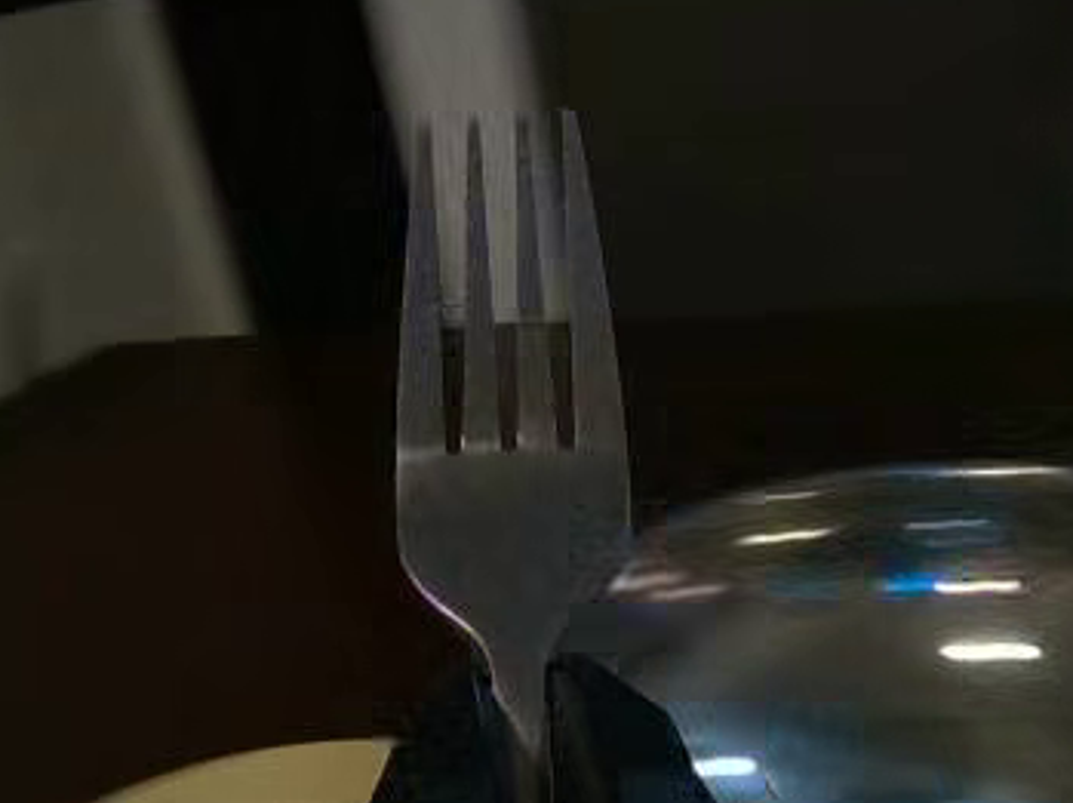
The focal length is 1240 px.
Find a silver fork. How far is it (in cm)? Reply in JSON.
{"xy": [511, 524], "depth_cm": 11.4}
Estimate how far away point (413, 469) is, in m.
0.121
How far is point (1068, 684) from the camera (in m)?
0.268
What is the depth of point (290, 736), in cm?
39.3
